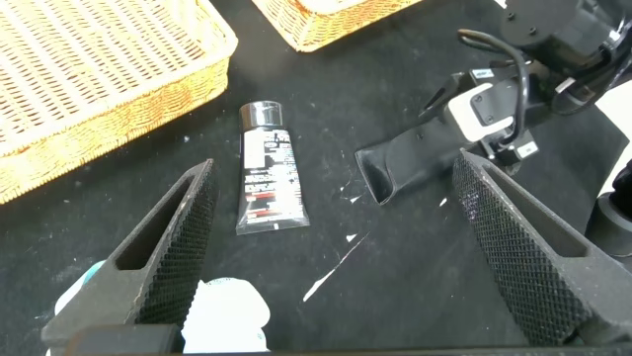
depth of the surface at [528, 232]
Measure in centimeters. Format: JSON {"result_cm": 8.3}
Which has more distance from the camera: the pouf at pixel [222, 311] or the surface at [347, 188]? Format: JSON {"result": "surface at [347, 188]"}
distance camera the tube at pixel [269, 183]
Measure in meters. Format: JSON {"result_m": 0.316}
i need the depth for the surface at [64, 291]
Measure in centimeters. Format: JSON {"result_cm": 24.7}
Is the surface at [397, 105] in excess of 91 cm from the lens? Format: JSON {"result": false}
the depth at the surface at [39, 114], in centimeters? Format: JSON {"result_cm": 29.2}
